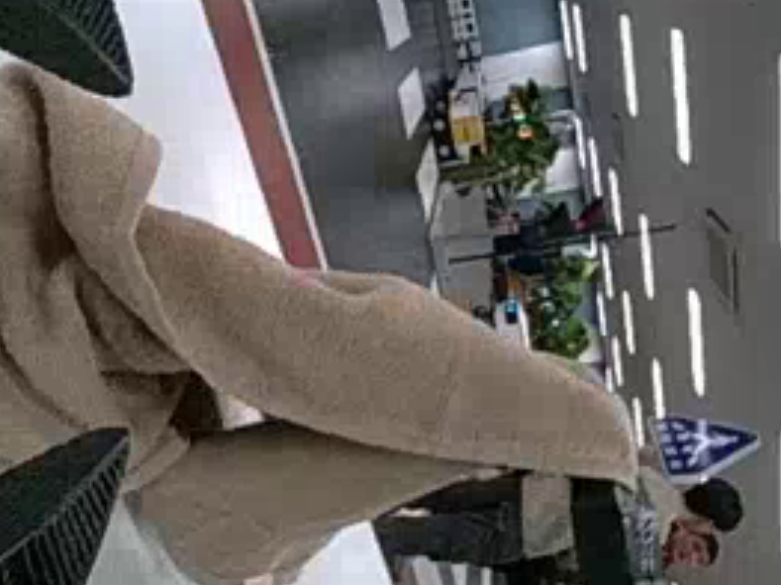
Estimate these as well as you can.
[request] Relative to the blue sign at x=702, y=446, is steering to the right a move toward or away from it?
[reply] toward
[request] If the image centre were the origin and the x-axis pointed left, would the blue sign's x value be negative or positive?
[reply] negative
